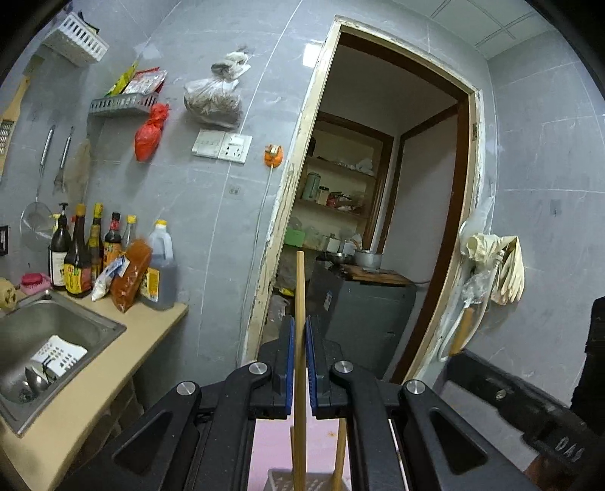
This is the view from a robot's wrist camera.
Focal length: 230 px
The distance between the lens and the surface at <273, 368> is 79 mm.
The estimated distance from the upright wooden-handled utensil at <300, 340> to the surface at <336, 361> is 32 mm.
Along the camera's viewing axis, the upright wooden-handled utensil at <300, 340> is 111 mm out.
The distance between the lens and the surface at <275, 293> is 1837 mm.
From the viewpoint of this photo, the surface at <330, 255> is 1515 mm away.
